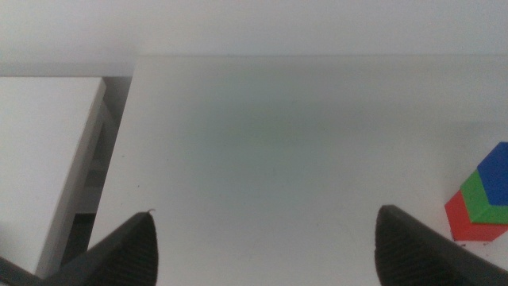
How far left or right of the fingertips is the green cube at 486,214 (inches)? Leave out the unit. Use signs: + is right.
10.5
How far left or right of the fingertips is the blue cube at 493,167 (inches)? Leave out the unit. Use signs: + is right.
10.2
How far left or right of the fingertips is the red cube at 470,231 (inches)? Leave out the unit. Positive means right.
10.6
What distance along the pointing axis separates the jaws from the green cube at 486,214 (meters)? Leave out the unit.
0.261
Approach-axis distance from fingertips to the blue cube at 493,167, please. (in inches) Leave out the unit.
10.3
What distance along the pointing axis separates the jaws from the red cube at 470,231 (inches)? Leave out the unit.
11.2
